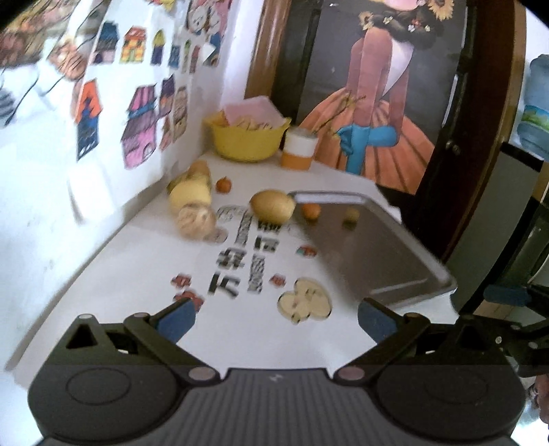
### For this image, determine the depth of the white table near [240, 329]. In centimetres, please.
22.5 centimeters

### What distance separates the point at [158, 120] from the camera? In centimetres, please.
31.4 centimeters

### Camera-to-tray near [371, 247] range? In centimetres, please.
38.8 centimeters

### Depth-wise, the point at [302, 151] or the point at [318, 83]: which comes first?
the point at [302, 151]

### The point at [460, 103] vs the point at [156, 194]: is the first one farther from the camera? Return a boolean.
true

### Do you think the point at [199, 191] or the point at [100, 197] is closer to the camera?
the point at [100, 197]

### How far are the white table near [240, 329] and the tray near [371, 247] from each other? In centimetres, please.
25.6 centimeters

